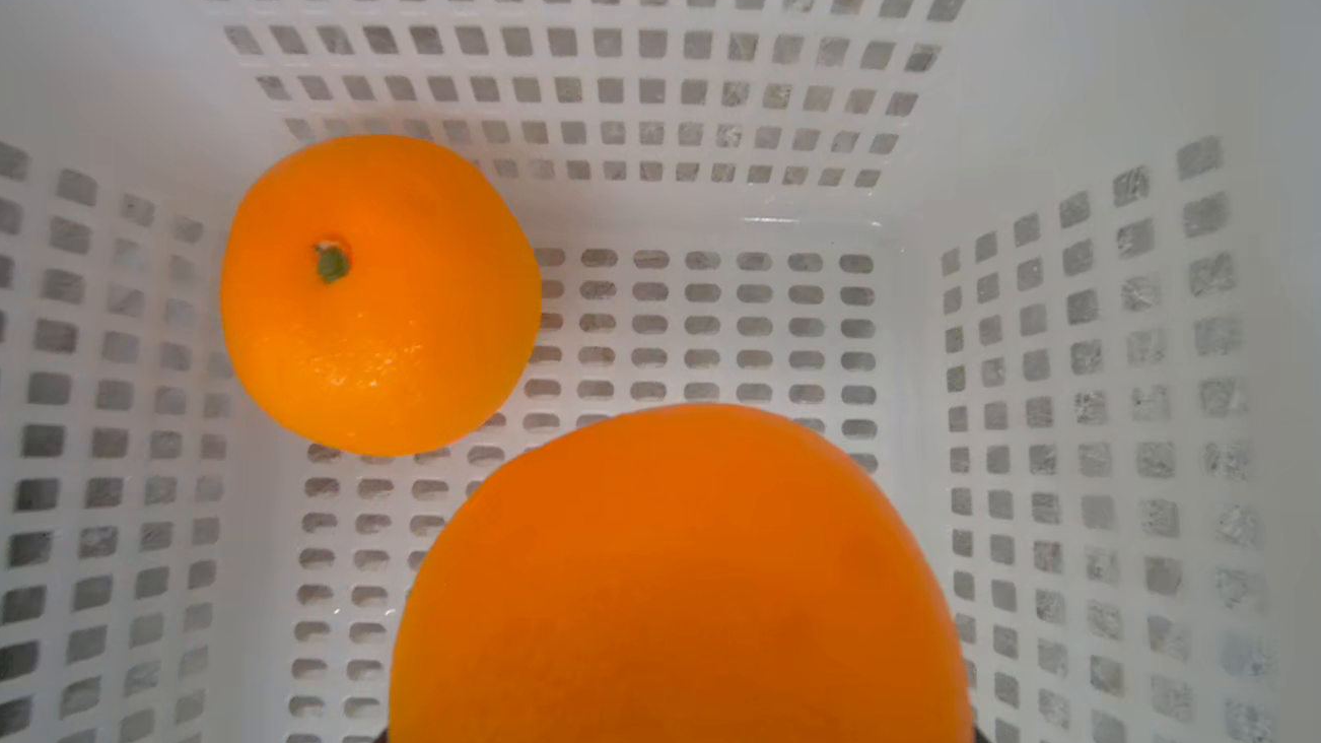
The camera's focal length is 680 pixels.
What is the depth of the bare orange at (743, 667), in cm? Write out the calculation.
Real span ≈ 6.3 cm
Edges: (393, 667), (965, 667)
Span in the image = 965 − 393 = 572 px
Distance = focal length × real span / span in the image = 680 × 6.3 / 572 = 7.5 cm
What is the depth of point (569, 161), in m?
0.19
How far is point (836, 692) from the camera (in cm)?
6.8
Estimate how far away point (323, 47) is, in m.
0.16
